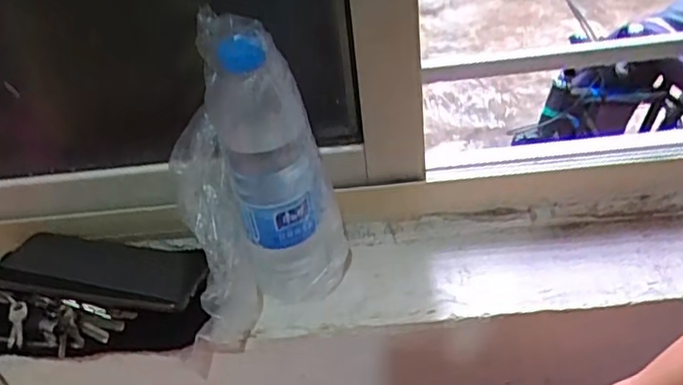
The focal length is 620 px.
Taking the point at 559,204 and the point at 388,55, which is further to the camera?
the point at 559,204

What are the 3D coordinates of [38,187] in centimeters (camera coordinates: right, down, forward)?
(-27.0, -0.5, 55.3)

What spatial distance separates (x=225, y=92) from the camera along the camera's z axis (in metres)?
0.456

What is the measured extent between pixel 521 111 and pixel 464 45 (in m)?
0.456

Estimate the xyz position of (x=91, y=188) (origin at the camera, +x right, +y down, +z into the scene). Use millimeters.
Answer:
(-223, -4, 554)

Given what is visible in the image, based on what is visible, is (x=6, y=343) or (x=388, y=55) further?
(x=6, y=343)

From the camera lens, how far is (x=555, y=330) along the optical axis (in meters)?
0.501

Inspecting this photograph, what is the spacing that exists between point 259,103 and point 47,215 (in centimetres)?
25.3

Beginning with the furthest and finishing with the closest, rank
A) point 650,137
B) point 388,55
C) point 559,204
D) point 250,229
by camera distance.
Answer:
point 650,137 > point 559,204 > point 250,229 > point 388,55

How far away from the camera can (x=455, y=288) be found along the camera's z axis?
51.5 cm

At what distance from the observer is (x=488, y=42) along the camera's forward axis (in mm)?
2679

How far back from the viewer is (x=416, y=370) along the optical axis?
0.527m

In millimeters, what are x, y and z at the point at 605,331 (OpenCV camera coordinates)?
(214, 113, 502)

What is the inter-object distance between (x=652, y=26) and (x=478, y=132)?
1189mm

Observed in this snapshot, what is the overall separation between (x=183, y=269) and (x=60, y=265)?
0.379 feet

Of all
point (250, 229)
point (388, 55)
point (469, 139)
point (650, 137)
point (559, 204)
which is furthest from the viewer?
point (469, 139)

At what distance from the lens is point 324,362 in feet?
1.715

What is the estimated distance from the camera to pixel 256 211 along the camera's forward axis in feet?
1.540

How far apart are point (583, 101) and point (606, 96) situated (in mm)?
97

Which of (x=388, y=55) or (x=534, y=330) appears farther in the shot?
(x=534, y=330)

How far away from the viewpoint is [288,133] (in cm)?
48.4

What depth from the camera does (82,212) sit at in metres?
0.559

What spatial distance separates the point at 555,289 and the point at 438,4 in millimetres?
2309
